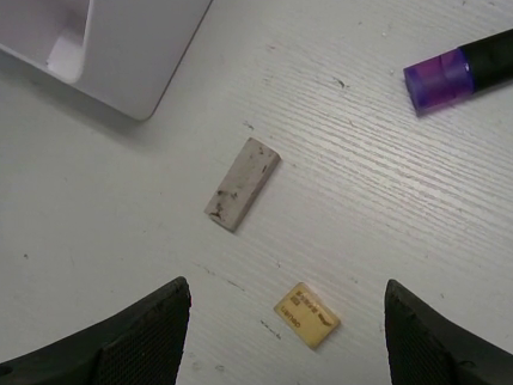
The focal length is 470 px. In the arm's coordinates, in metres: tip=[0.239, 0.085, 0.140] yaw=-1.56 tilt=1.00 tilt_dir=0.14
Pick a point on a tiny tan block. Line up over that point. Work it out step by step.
Tiny tan block: pixel (300, 309)
Going straight down, the gripper lands at: (336, 287)
Gap right in the picture: about -0.019 m
Gap up in the picture: about -0.012 m
Picture right, in the arm's axes = (cos(yaw), sin(yaw)) = (cos(-1.56), sin(-1.56)) = (0.011, -1.000)
Picture up, in the arm's axes = (-sin(yaw), cos(yaw)) = (1.000, 0.011)
Move = gap right * picture right + gap up * picture up = -0.019 * (0.011, -1.000) + (-0.012) * (1.000, 0.011) = (-0.012, 0.019) m
Target = tip + move = (0.239, 0.085) + (-0.012, 0.019) = (0.227, 0.104) m
Length of the move = sqrt((-0.012)^2 + 0.019^2) = 0.022 m
Lined up to begin with (within 0.02 m)? 0.022 >= 0.02, so no
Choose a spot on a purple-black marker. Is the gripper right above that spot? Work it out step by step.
Purple-black marker: pixel (505, 56)
Going straight down, the gripper lands at: (336, 287)
Gap right in the picture: about 0.094 m
Gap up in the picture: about 0.126 m
Picture right, in the arm's axes = (cos(yaw), sin(yaw)) = (cos(-1.56), sin(-1.56)) = (0.011, -1.000)
Picture up, in the arm's axes = (-sin(yaw), cos(yaw)) = (1.000, 0.011)
Move = gap right * picture right + gap up * picture up = 0.094 * (0.011, -1.000) + 0.126 * (1.000, 0.011) = (0.127, -0.093) m
Target = tip + move = (0.239, 0.085) + (0.127, -0.093) = (0.366, -0.008) m
Length of the move = sqrt(0.127^2 + (-0.093)^2) = 0.157 m
Lined up (within 0.02 m)? 0.157 >= 0.02, so no
